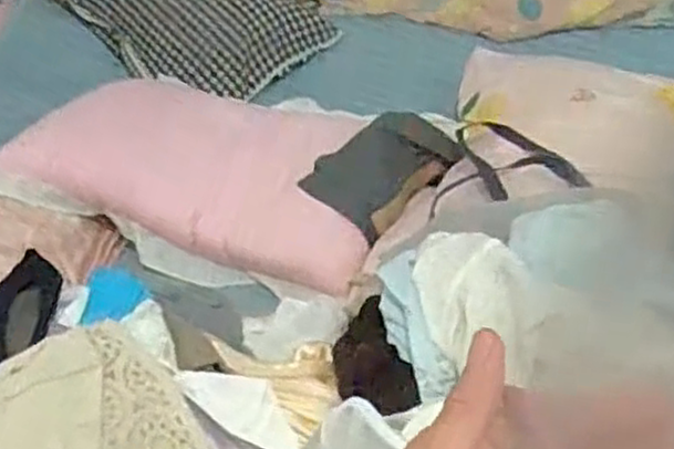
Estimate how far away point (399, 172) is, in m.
1.280
